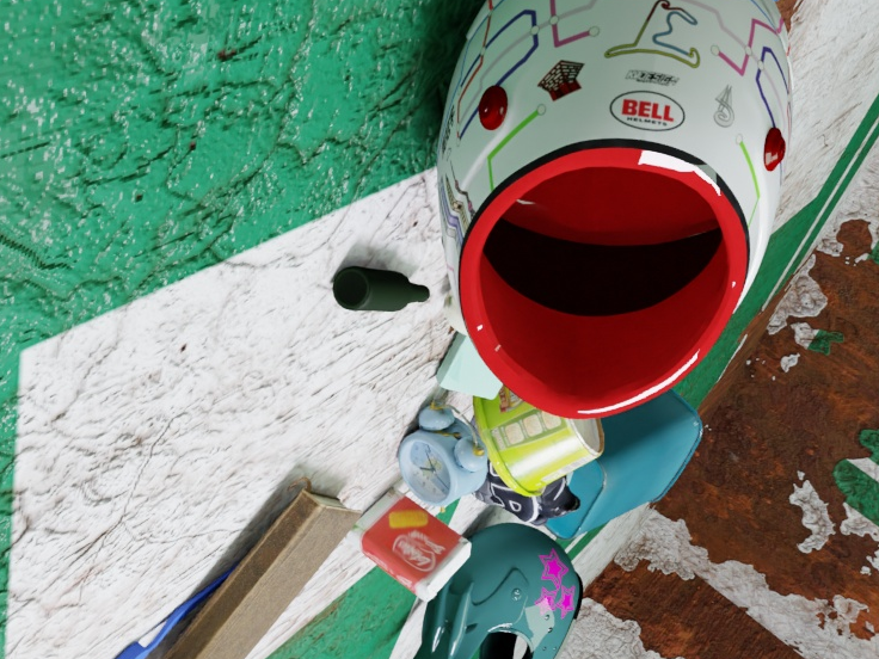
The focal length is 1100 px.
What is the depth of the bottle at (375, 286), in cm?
83.8
